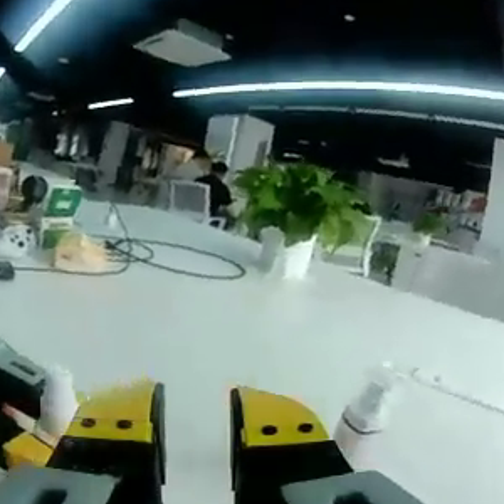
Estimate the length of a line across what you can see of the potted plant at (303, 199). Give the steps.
Physical span ≈ 26.5 cm
Edges: (256, 236), (332, 177)
Span in pixels = √((332 − 256)² + (236 − 177)²) = 96 px
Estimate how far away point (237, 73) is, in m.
4.356
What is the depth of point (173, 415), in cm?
30.7
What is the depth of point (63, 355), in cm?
36.6
